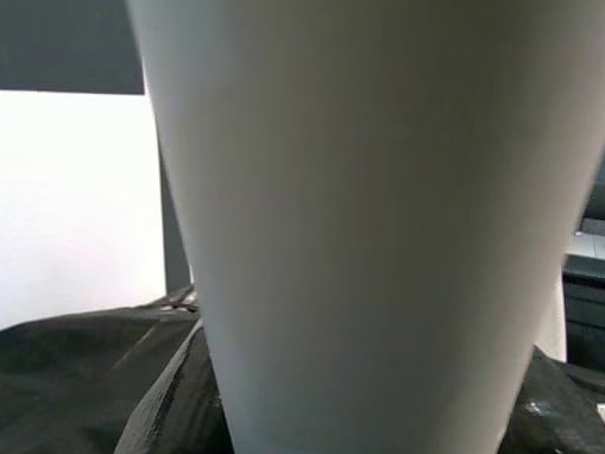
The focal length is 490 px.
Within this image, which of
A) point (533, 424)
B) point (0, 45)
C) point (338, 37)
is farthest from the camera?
point (0, 45)

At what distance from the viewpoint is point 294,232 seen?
0.048 m

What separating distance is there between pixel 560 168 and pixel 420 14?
0.021m

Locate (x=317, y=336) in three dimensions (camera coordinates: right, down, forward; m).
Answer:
(0.002, 0.013, 0.054)

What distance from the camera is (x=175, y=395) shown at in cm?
6.4

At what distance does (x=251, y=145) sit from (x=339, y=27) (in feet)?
0.042

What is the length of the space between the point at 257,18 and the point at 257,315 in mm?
31

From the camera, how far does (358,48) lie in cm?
4.0

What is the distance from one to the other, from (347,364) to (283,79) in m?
0.032

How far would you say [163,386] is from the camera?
6.8 centimetres

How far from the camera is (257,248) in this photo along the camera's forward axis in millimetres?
50

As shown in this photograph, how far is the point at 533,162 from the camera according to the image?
0.149 ft

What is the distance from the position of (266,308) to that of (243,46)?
0.091ft

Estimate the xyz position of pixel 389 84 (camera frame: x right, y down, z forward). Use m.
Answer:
(0.007, -0.012, 0.041)

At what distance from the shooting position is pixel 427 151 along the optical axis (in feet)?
0.143

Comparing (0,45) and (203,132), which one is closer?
(203,132)

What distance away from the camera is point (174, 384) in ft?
0.220

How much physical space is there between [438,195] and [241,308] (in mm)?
25

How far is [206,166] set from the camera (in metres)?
0.049

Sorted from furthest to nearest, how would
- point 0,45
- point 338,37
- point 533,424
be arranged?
1. point 0,45
2. point 533,424
3. point 338,37

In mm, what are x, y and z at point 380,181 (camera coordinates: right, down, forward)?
(7, -4, 45)

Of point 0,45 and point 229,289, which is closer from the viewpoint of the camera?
point 229,289

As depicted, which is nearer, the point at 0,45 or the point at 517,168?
the point at 517,168
